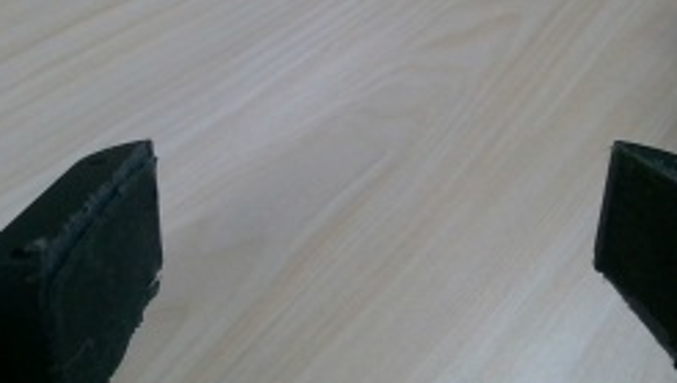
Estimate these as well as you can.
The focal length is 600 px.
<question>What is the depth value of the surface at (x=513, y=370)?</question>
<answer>approximately 26.1 cm</answer>
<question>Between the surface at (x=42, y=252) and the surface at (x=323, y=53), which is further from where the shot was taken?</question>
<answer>the surface at (x=323, y=53)</answer>
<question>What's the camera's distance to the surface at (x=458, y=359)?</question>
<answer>approximately 25.7 cm</answer>
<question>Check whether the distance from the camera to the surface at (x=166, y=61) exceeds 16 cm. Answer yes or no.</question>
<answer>yes</answer>
